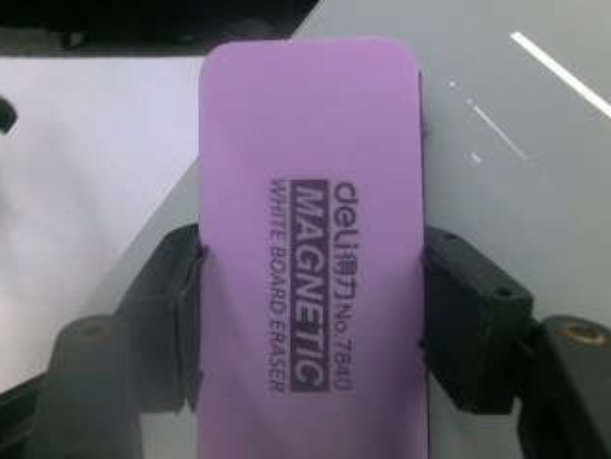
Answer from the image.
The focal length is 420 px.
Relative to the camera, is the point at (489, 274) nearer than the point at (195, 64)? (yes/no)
yes
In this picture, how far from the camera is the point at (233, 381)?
3 inches
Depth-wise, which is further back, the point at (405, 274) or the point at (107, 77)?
the point at (107, 77)
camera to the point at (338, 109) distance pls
3 inches
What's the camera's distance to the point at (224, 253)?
3 inches
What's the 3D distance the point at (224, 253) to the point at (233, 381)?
1 inch
